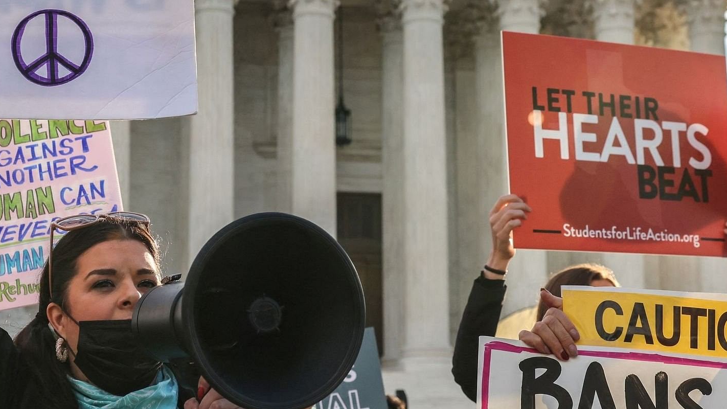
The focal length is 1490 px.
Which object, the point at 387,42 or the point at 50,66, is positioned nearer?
the point at 50,66

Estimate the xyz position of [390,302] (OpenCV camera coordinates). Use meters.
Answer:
(0.63, 2.33, 35.48)

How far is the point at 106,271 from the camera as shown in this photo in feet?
10.0

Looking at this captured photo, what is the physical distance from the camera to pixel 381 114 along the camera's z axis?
3893cm

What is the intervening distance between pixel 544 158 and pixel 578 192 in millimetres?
195

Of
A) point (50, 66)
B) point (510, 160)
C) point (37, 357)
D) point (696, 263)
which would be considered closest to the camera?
point (37, 357)

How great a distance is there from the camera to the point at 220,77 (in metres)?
33.5

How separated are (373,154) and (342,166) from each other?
3.01 feet

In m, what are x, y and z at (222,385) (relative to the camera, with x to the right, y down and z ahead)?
(-0.23, 0.29, 2.39)

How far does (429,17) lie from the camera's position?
35017 mm

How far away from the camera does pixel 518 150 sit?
5.00 m

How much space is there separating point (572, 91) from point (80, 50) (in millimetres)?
1976

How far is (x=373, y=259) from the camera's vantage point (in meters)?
38.6

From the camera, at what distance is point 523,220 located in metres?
4.65

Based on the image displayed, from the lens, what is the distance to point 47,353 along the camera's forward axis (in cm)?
309

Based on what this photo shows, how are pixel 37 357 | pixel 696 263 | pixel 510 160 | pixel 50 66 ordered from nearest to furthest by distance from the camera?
pixel 37 357 → pixel 50 66 → pixel 510 160 → pixel 696 263

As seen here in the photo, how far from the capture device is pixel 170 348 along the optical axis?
2.45m

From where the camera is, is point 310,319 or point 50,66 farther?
point 50,66

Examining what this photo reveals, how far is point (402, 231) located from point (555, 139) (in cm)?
2930

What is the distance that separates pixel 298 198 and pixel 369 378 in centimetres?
2539

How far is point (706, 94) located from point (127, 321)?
293 centimetres

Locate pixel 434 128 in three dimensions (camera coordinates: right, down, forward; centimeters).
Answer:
(163, -176, 3451)

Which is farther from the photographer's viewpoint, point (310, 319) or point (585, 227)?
point (585, 227)
